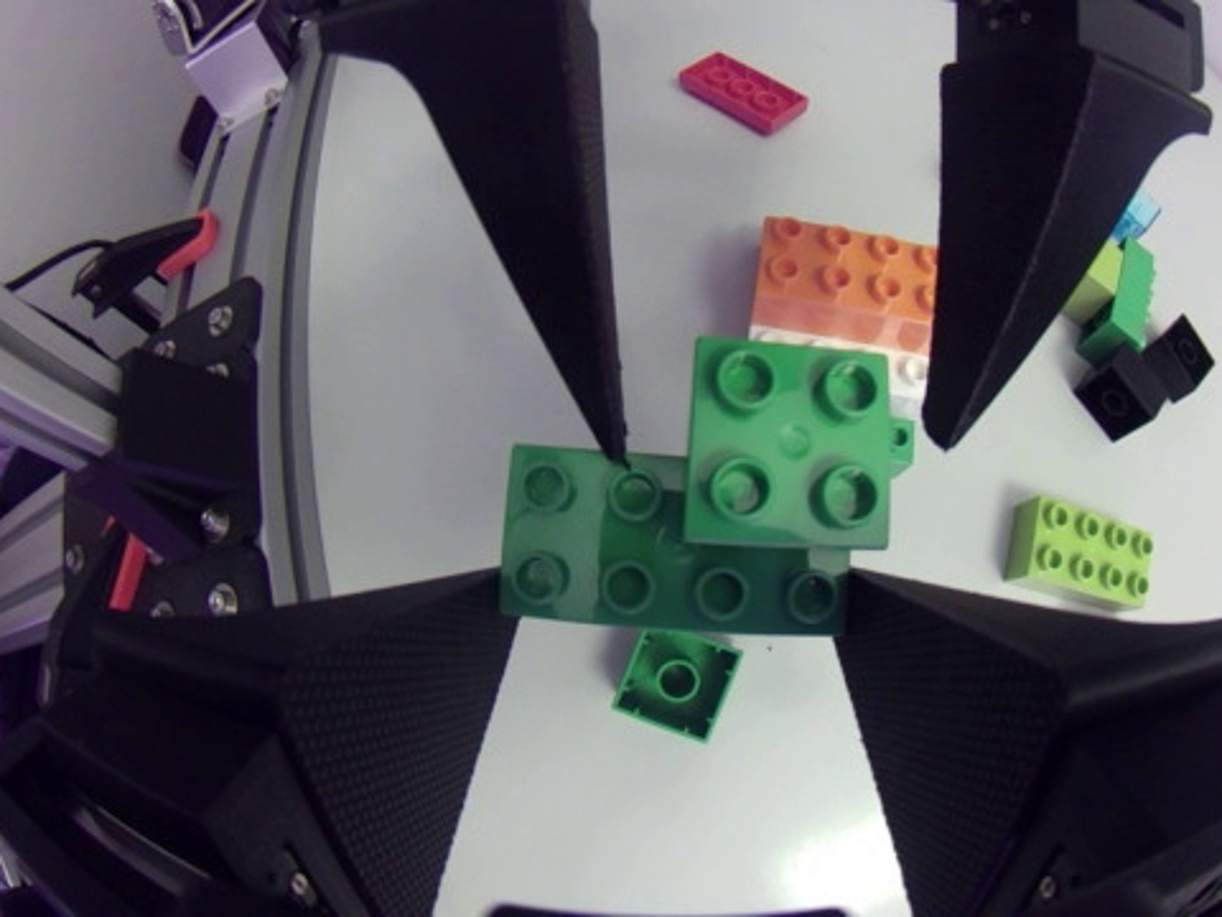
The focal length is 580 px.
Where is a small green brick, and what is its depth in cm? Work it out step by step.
Pixel: (787, 421)
Endpoints: (692, 440), (890, 452)
Span in pixels = sqrt((890 - 692)^2 + (452 - 440)^2) = 198 px
Actual span: about 3.3 cm
Distance from the camera = focal length * actual span / span in pixels = 580 * 3.3 / 198 = 9.7 cm
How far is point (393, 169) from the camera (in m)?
0.267
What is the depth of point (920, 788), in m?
0.069
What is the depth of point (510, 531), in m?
0.109
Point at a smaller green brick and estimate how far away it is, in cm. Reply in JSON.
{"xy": [1080, 556], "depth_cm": 17.1}
